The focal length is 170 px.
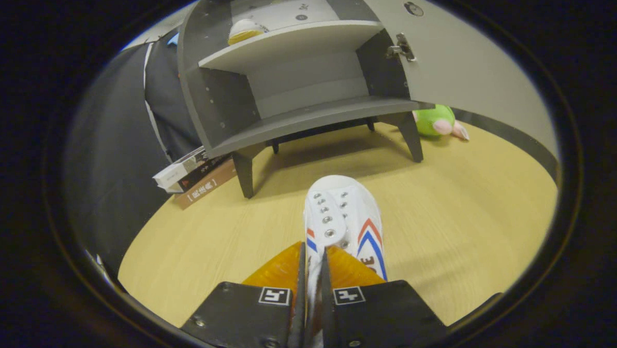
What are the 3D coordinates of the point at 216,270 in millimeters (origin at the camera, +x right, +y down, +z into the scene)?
(-117, 137, 156)

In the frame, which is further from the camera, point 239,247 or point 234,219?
point 234,219

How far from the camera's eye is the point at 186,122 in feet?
2.106

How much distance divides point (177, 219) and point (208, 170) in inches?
7.05

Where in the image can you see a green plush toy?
(437,120)

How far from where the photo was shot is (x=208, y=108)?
0.747ft

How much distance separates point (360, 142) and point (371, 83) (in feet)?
0.594

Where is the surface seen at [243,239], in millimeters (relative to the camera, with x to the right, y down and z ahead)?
(-89, 102, 204)

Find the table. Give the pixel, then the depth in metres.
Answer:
[439,216], 0.144 metres

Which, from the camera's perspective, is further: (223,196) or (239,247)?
(223,196)

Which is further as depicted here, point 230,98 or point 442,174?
point 230,98

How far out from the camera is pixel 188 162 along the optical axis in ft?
1.163

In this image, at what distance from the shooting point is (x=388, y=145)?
35.6 centimetres

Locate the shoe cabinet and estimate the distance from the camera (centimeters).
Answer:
[305, 92], 40.8 centimeters

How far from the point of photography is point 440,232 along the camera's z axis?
0.125 m

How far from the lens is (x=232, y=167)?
43.4cm

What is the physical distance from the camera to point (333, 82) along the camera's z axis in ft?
1.284

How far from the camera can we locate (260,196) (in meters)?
0.303

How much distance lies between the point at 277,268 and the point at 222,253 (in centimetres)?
13.9

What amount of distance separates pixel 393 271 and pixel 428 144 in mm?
329
